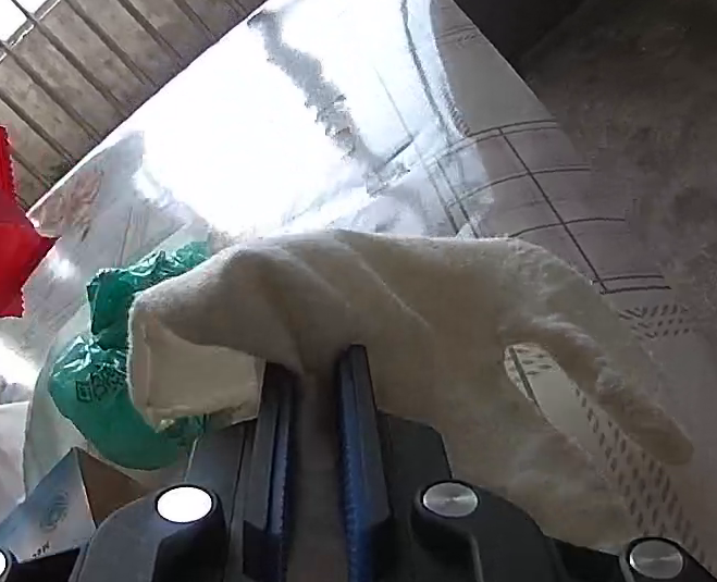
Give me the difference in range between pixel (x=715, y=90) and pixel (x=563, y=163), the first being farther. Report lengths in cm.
56.5
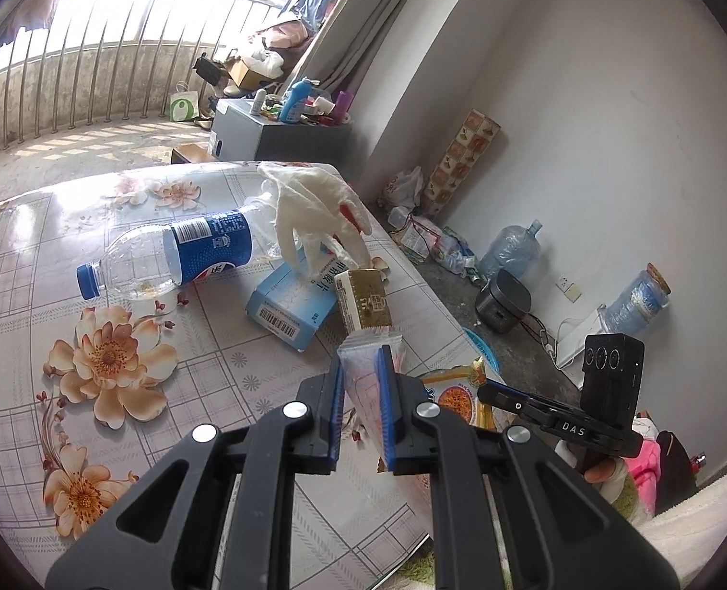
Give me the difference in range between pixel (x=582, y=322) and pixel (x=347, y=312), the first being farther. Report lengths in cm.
113.1
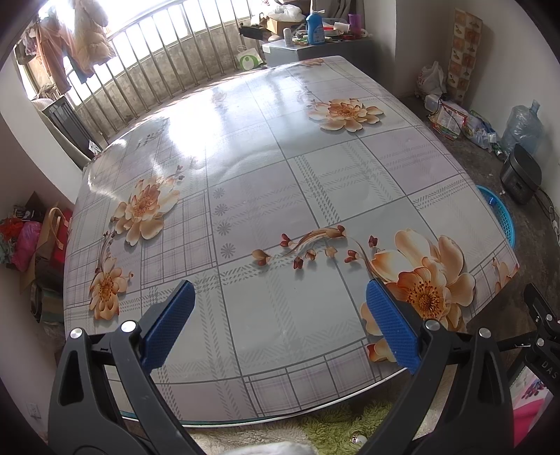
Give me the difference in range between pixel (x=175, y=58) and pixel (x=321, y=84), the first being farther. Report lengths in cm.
112.2
